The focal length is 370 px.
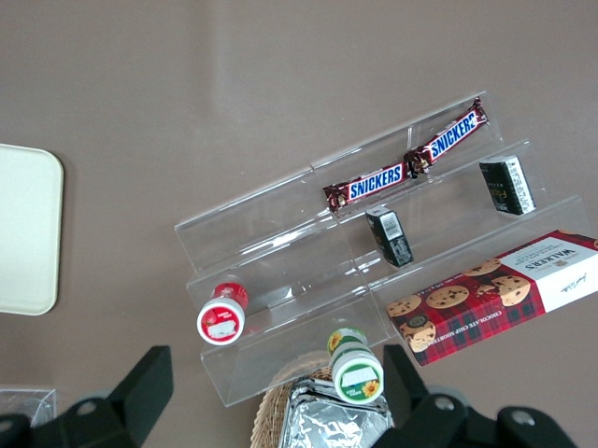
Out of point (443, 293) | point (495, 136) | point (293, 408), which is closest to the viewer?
point (443, 293)

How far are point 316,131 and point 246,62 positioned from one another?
0.144 m

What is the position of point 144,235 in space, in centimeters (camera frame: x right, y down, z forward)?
(-24.7, 2.2, 57.2)

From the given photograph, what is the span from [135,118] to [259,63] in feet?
0.659

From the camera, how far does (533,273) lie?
0.381m

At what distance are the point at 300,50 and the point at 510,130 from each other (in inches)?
13.75

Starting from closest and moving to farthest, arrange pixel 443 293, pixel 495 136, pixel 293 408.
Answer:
pixel 443 293 → pixel 293 408 → pixel 495 136

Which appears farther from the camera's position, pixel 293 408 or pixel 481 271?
pixel 293 408

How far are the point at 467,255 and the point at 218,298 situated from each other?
34.2 centimetres

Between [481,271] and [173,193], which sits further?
[173,193]

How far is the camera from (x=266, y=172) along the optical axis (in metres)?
0.570

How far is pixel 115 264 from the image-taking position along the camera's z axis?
0.576m

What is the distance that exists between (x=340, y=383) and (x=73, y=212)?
1.537 ft

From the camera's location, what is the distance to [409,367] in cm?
12.0

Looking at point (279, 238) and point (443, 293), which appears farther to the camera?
point (279, 238)

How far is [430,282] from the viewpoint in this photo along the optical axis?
1.616 ft

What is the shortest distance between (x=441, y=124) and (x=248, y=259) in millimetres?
365

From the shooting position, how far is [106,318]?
0.585 meters

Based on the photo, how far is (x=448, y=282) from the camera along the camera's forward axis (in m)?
0.446

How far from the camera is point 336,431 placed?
21.24 inches

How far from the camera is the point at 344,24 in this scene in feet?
1.803

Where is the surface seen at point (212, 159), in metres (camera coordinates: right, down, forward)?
(-0.140, -0.095, 0.563)

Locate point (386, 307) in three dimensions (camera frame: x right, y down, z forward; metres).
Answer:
(0.102, 0.109, 0.465)
